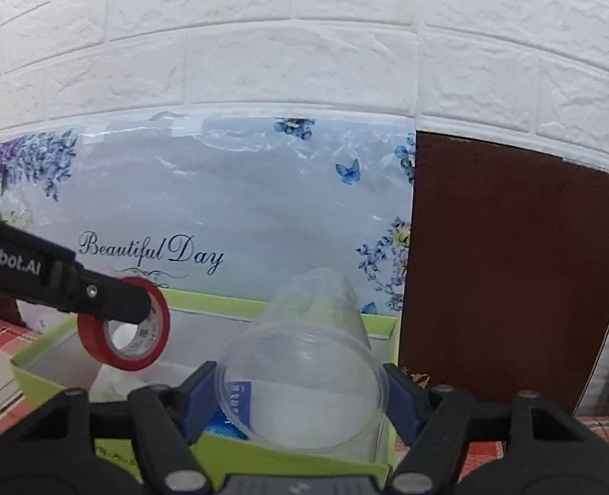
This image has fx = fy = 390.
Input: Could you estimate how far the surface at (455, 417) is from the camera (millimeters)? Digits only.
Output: 77
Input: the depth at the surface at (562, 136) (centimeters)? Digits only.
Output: 26.4
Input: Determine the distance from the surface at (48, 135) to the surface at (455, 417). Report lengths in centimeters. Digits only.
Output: 44.4
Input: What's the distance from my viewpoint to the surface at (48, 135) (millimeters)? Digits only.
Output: 344
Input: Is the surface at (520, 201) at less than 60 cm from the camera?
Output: yes
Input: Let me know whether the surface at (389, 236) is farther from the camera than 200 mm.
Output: yes
